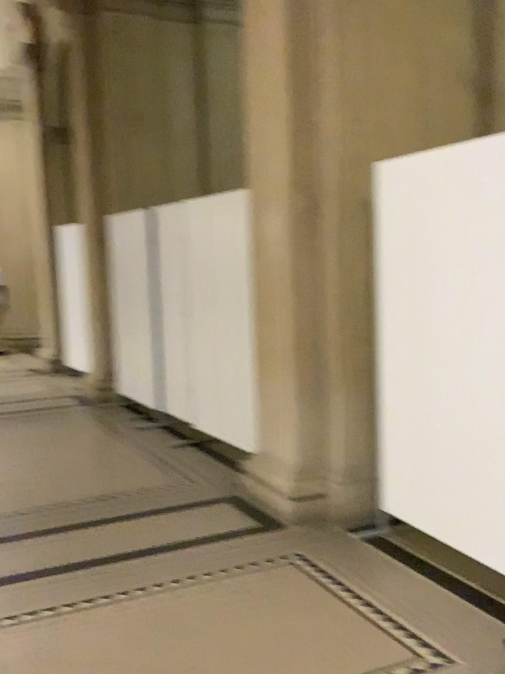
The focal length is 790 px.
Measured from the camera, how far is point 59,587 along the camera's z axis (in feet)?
11.8

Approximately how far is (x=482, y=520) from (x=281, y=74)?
8.26ft

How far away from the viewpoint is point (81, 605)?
3.40 metres

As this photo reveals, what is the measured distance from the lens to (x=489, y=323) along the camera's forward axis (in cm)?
318

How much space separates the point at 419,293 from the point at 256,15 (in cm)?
187

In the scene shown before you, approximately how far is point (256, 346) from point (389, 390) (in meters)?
0.95

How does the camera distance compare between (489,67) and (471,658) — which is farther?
(489,67)

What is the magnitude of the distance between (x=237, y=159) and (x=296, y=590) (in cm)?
265

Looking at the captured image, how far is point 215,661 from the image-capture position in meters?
2.88

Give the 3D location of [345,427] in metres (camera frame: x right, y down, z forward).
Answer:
(0.51, 0.50, 4.32)

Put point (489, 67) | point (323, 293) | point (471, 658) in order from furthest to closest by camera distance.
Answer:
1. point (489, 67)
2. point (323, 293)
3. point (471, 658)

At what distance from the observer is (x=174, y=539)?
4.15 meters

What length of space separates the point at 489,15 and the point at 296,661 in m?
3.74

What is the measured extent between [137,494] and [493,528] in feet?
7.83

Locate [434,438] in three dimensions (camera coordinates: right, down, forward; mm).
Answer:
(835, 467, 3593)

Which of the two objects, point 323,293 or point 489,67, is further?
point 489,67

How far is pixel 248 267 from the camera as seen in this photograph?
4598 millimetres

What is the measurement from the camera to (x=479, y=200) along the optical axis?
320cm

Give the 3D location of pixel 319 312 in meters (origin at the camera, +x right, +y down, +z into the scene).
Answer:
(0.37, -0.13, 4.35)

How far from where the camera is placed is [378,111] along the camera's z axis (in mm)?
4305

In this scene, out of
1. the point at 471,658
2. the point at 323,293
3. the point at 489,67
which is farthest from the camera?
the point at 489,67

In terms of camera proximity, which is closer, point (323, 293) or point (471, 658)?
point (471, 658)

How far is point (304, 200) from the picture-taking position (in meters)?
4.30
